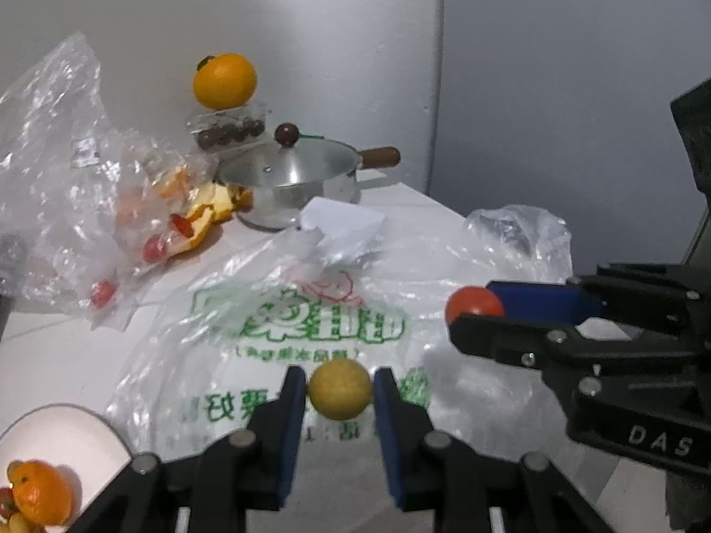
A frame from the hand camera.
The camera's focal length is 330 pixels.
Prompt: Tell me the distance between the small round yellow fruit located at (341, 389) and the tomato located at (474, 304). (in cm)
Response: Around 7 cm

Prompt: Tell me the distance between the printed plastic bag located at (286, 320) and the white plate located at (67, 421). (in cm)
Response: Around 19 cm

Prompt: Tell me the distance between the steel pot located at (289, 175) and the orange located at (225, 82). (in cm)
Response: Around 19 cm

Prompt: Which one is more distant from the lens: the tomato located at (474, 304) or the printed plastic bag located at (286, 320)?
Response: The printed plastic bag

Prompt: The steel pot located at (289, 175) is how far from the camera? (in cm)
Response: Around 34 cm

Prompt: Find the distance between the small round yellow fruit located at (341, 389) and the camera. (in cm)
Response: Around 12 cm

